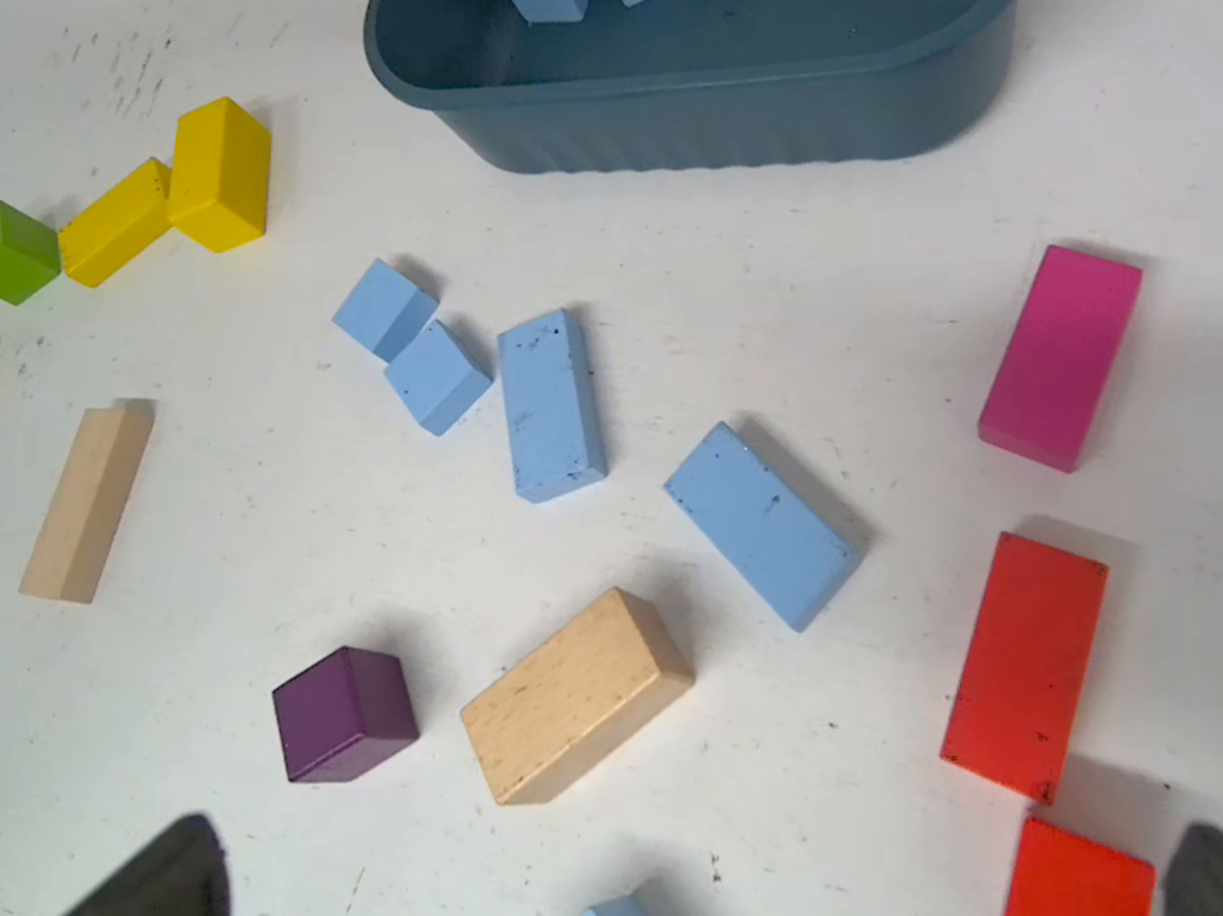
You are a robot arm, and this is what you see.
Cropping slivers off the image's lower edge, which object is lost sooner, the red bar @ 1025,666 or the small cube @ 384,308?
The red bar
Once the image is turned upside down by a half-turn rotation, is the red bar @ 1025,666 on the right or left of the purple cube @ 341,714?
Left
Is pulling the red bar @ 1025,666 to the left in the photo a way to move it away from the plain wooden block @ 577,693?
No
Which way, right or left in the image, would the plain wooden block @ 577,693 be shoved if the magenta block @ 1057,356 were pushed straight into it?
Left
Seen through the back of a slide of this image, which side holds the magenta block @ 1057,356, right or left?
Left
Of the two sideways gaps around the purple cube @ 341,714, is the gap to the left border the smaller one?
Yes
